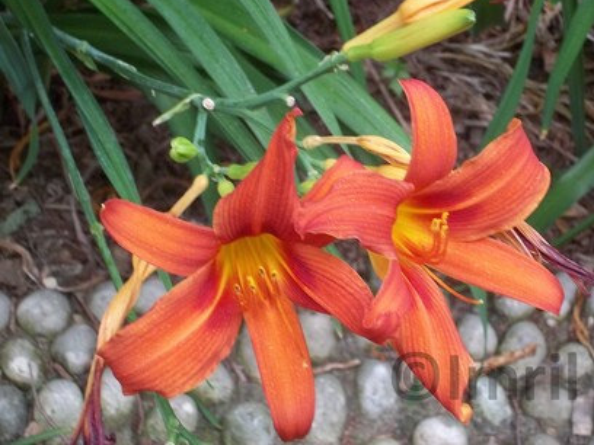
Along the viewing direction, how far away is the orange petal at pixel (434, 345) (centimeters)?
49.4cm
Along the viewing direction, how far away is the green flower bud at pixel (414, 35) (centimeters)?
51.4cm
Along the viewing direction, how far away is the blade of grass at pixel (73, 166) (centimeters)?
62.2cm
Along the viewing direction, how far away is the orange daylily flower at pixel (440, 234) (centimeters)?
50.9cm
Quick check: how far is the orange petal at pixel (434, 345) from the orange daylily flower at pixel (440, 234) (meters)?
0.038m
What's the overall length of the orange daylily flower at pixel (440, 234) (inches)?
4.3in
